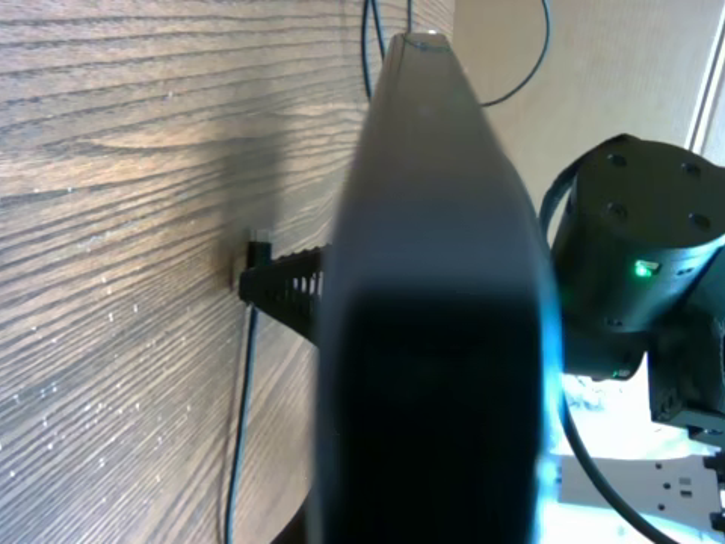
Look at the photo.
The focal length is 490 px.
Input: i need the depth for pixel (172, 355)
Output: About 22.9 cm from the camera.
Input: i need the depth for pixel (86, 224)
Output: About 17.2 cm from the camera.
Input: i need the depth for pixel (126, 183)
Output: About 18.7 cm from the camera.
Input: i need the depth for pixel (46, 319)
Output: About 16.2 cm from the camera.
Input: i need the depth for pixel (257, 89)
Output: About 26.6 cm from the camera.
